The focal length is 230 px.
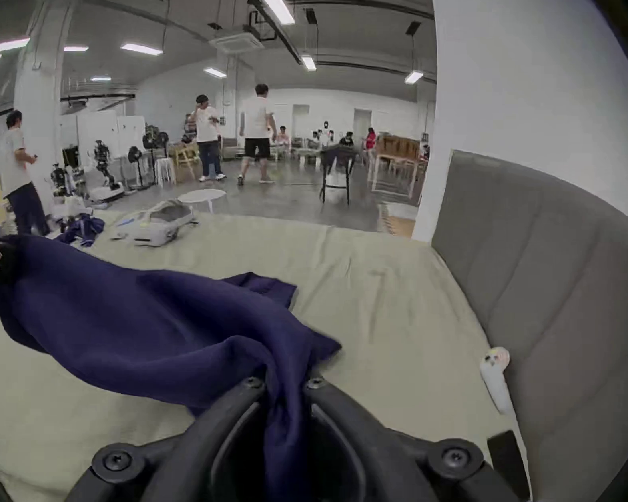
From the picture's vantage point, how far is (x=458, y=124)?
0.775 m

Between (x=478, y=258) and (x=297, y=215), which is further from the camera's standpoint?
(x=297, y=215)

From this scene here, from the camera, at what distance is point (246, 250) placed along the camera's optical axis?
2.110ft

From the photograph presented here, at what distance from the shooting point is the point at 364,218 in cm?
261.2

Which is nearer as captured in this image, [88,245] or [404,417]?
[404,417]

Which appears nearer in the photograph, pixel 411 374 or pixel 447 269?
pixel 411 374

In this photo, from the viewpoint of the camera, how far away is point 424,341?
15.43 inches

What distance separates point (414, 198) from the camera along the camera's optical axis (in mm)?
3769

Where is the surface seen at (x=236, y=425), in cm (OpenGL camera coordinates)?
(-2.4, -5.8, -5.8)

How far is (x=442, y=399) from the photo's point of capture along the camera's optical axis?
280mm

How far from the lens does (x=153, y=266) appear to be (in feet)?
1.712

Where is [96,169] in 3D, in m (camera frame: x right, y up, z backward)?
(-3.684, 1.537, -2.547)

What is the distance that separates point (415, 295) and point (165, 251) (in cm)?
71.9

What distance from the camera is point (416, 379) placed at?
12.43 inches

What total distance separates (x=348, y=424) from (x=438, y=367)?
384 millimetres

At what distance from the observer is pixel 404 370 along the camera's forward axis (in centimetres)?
33.3

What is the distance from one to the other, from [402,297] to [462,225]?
1.138 ft

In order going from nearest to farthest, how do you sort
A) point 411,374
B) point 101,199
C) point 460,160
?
point 411,374 → point 460,160 → point 101,199

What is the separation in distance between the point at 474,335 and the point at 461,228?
35.8 cm

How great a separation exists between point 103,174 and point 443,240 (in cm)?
469.5

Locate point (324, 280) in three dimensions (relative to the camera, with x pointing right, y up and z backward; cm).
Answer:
(2.5, -7.0, -54.6)

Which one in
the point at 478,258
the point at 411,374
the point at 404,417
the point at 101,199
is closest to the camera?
the point at 404,417

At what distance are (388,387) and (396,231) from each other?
2089mm
